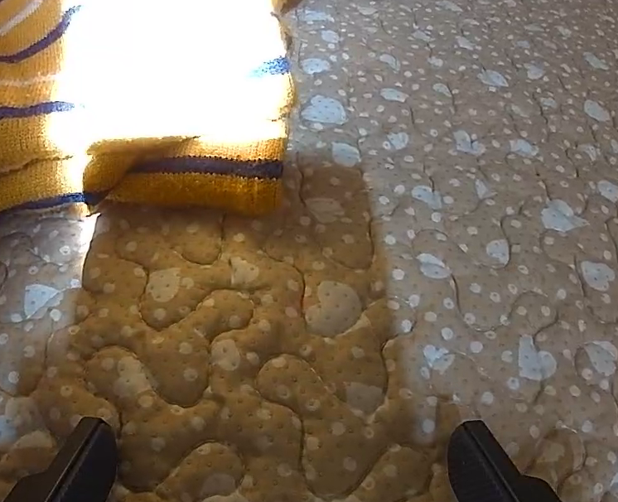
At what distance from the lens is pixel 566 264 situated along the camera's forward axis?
16.2 cm

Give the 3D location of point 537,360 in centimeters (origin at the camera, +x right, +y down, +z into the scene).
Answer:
(6.8, 3.1, 13.8)

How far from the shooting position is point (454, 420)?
0.126 meters

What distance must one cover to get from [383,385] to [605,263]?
0.099m

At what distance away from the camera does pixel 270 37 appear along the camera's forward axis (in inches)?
5.44

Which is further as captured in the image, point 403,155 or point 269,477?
point 403,155

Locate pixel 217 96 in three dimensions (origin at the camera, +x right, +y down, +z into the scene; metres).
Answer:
(-0.025, -0.044, 0.137)

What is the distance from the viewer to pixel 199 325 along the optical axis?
13.8cm

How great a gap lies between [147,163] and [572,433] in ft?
0.485

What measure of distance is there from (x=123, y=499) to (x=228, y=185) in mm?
94

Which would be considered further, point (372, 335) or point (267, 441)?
point (372, 335)

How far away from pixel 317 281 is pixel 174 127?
0.062 meters

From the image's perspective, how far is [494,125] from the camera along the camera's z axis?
0.686ft

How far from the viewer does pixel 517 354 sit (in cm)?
13.8

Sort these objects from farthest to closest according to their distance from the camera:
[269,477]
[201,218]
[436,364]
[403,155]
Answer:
1. [403,155]
2. [201,218]
3. [436,364]
4. [269,477]

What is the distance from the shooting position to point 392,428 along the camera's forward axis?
124mm

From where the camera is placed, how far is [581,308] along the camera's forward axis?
15.0 centimetres

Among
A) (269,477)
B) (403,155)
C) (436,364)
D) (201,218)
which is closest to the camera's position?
(269,477)

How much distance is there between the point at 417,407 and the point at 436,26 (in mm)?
229

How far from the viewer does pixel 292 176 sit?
0.587 ft

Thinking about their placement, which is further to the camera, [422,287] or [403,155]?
[403,155]

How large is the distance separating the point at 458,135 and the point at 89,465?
0.589 ft

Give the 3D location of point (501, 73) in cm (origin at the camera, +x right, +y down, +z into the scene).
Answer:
(10.0, -9.3, 24.1)
